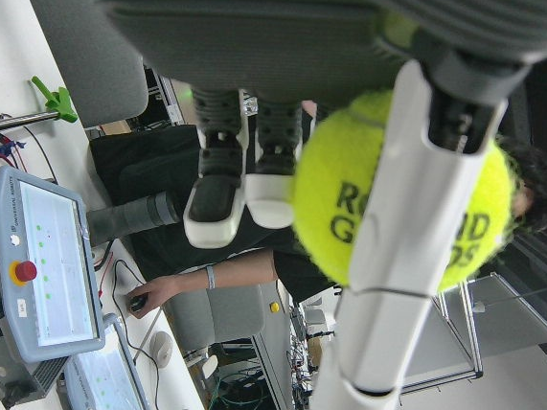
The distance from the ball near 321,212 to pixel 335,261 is 2 centimeters.
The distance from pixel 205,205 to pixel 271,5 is 12 centimeters.
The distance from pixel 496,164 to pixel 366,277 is 5 centimeters.
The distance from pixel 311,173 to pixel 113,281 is 104 centimeters.
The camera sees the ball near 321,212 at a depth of 13 centimeters.
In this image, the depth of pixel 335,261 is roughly 14 centimeters.
